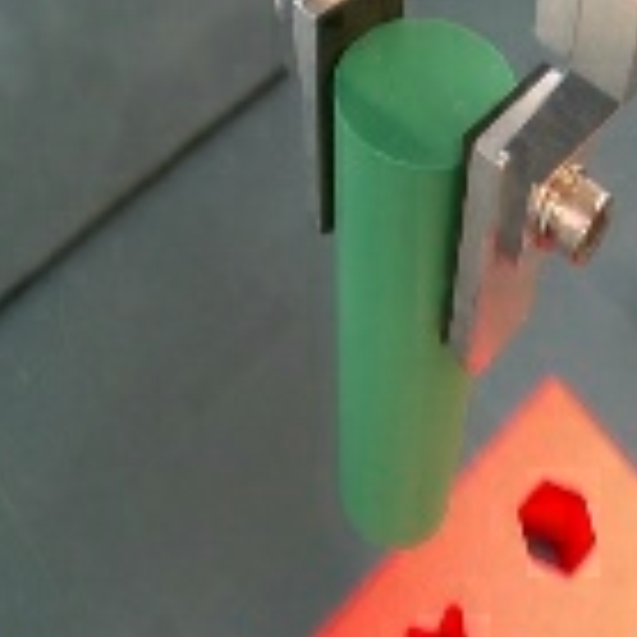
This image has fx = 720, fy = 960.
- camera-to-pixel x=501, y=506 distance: 314 millimeters.
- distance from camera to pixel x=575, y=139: 113 millimeters.
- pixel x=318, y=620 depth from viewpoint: 343 millimeters.
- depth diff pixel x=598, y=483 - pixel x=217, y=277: -114 millimeters.
